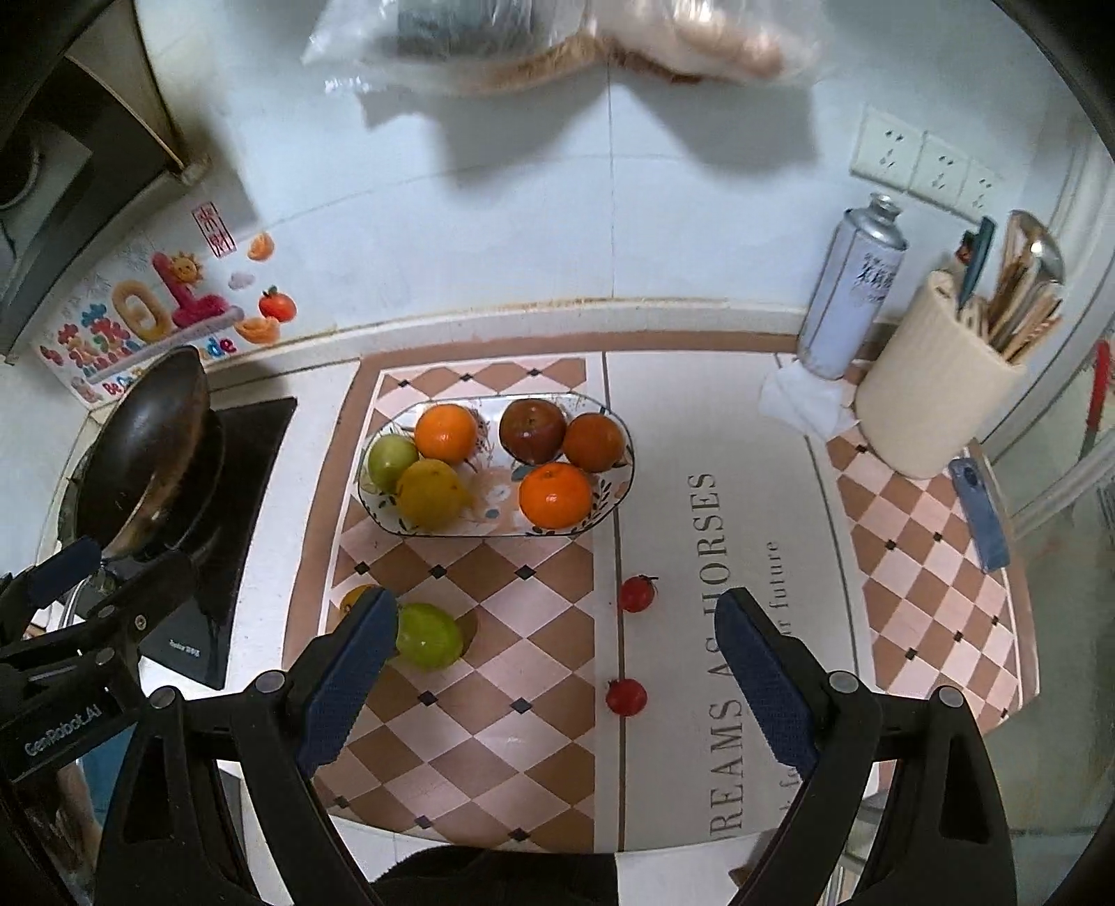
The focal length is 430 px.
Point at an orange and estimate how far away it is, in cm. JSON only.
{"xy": [555, 495], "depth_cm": 35.7}
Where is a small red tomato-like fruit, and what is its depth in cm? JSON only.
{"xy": [625, 696], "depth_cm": 30.1}
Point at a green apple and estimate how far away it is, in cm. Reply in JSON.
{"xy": [392, 454], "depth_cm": 39.4}
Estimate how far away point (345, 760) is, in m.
0.298
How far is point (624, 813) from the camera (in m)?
0.268
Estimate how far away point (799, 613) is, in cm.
33.7
